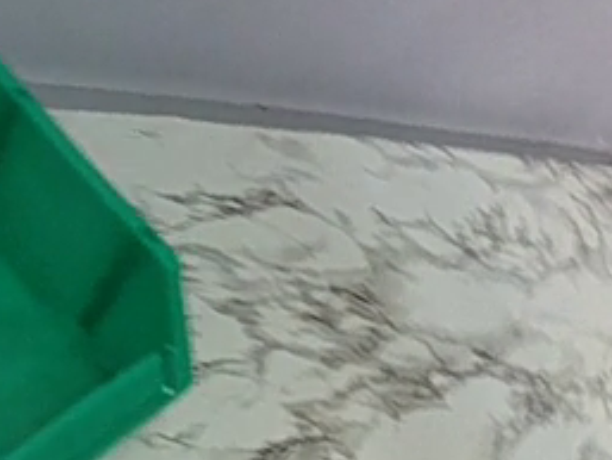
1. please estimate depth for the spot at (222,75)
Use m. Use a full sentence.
The range from the camera to the spot at (222,75) is 0.546m.
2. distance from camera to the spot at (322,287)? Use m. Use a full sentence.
The spot at (322,287) is at a depth of 0.486m.
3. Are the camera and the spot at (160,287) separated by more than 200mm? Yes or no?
yes
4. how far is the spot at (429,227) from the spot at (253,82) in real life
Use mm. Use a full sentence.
The spot at (253,82) and the spot at (429,227) are 165mm apart.
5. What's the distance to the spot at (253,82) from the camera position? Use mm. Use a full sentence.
The spot at (253,82) appears at a camera distance of 563mm.
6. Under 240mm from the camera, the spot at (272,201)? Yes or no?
no
